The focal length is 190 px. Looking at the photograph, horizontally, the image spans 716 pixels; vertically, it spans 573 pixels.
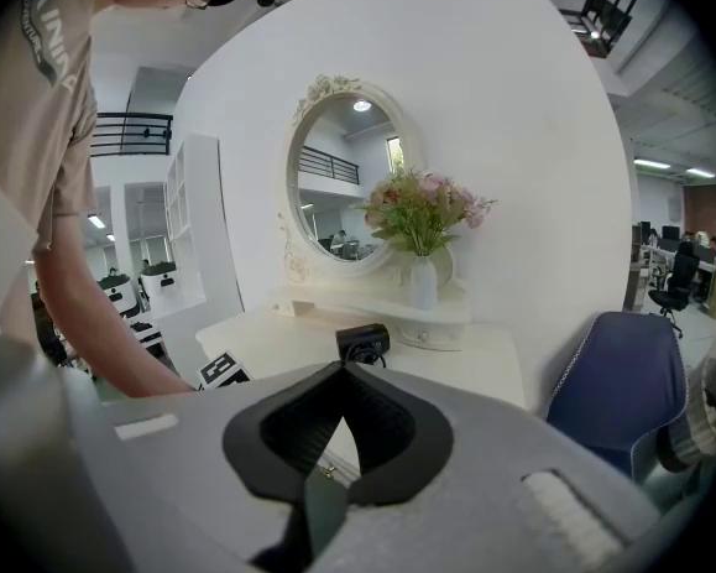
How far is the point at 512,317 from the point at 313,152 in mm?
830

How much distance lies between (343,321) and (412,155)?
0.528 meters

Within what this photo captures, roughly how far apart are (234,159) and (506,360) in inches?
56.63

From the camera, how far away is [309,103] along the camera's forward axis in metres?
0.459

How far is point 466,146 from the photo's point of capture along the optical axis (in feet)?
1.175

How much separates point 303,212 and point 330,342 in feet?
1.632

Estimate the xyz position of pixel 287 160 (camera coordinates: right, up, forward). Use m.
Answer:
(-0.259, 0.472, 0.587)

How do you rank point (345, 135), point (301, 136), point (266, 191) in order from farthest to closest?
point (266, 191) → point (301, 136) → point (345, 135)

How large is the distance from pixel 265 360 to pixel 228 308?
920mm

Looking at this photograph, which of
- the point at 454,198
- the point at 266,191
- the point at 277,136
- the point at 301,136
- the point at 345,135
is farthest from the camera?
the point at 266,191

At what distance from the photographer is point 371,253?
0.582m

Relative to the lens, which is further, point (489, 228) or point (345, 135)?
point (345, 135)

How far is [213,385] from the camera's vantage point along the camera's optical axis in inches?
7.75

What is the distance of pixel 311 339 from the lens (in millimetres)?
522

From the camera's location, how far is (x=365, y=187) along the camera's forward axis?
0.536 m

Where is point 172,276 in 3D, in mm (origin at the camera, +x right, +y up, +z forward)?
(-2038, 80, 1527)

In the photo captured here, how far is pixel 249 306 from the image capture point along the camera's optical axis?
1143mm

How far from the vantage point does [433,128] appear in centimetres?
37.4

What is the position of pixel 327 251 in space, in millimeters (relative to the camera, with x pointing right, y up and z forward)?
(-114, 128, 677)

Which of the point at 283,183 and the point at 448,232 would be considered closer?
the point at 448,232

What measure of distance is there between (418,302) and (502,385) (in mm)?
243

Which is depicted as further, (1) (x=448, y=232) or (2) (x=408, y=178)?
(1) (x=448, y=232)

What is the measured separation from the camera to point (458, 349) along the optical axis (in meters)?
0.394
